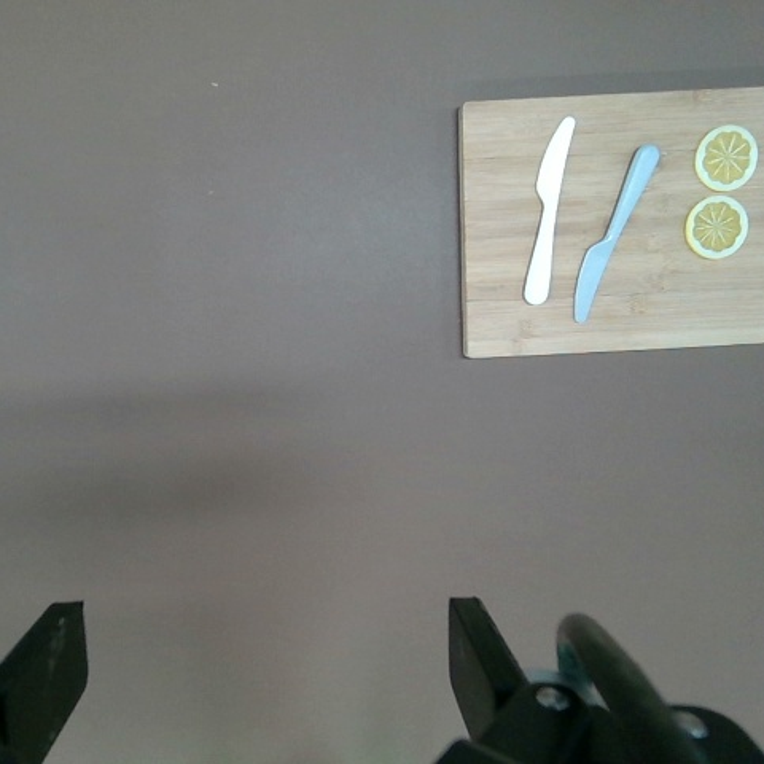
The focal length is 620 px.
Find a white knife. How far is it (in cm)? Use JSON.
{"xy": [553, 163], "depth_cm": 57.0}
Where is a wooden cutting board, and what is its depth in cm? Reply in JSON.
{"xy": [662, 295], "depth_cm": 59.0}
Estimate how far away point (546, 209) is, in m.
0.575
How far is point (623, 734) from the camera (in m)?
0.101
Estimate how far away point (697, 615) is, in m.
0.650
